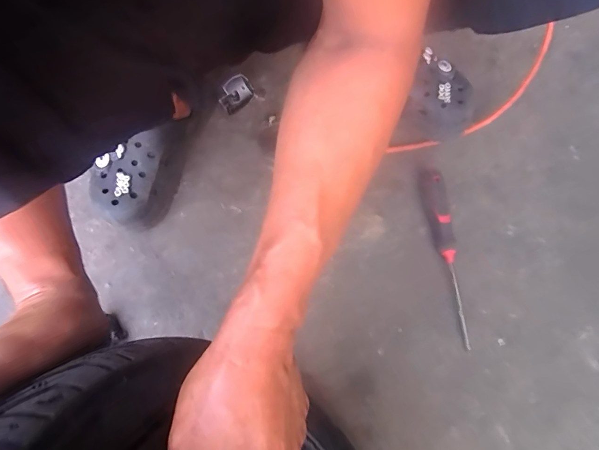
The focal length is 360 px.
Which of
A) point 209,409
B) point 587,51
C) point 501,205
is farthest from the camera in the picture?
point 587,51

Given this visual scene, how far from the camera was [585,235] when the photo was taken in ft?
1.477

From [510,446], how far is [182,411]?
0.393m

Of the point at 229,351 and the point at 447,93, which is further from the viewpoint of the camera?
the point at 447,93

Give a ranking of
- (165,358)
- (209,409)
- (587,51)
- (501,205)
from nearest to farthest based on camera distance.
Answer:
1. (209,409)
2. (165,358)
3. (501,205)
4. (587,51)

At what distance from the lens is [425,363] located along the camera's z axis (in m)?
0.430

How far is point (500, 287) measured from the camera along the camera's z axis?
445mm

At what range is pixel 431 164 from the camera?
49.1 centimetres

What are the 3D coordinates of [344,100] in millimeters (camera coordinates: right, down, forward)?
(28, -75, 215)

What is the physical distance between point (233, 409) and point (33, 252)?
0.173 metres

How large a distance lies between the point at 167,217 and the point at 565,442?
0.555 meters

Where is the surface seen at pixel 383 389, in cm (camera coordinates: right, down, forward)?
(10.1, 19.5, 42.5)

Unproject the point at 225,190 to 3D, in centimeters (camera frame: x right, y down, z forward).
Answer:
(-10.3, -4.9, 51.2)

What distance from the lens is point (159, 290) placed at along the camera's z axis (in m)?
0.482

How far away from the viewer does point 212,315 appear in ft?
1.534

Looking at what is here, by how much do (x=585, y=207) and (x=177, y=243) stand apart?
0.549 metres

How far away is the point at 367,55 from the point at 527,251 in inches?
15.09

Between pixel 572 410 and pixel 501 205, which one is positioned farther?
pixel 501 205

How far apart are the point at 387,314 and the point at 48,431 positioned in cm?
36.0

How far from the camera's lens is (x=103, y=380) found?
200 mm

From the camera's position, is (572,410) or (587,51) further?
(587,51)

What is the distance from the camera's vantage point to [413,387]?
42.4 centimetres

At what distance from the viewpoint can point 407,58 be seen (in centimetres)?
21.5
